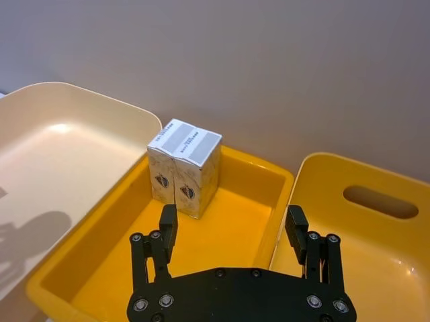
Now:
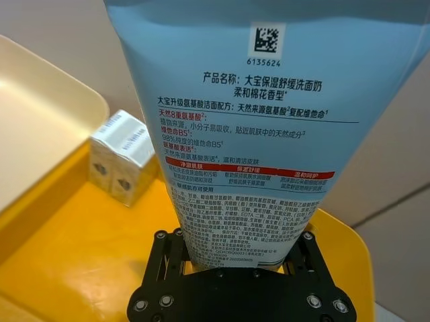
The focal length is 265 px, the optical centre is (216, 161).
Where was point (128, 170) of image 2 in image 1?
[189, 173]
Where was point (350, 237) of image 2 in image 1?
out of view
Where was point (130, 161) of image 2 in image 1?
[189, 162]
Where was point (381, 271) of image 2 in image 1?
out of view
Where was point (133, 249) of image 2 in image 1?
[208, 262]
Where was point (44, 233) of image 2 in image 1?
[118, 254]
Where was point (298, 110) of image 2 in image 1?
out of view
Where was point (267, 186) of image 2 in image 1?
out of view
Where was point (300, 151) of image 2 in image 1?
out of view
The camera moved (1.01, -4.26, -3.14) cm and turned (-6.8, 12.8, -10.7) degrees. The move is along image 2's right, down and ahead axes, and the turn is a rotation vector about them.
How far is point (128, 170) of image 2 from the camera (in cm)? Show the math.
Same point in image 1: (189, 173)
Lens distortion: small
With the camera's turn undone = (189, 173) rotated by (6.8, -12.8, 10.7) degrees = (128, 130)
Shift in y = 130 - 170 = -40 px
Pixels from centre = 130 - 161 = -31 px
Depth = (focal length * move down - pixels from centre * move ahead) / shift = (265 * (-4.26) - (-31) * (-3.14)) / (-40) = (-1128.9 - 97.34) / (-40) = -1226.24 / (-40) = 30.7 cm
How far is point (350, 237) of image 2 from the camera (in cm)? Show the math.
Same point in image 1: out of view, so can't triangulate
Depth ≈ 34.5 cm
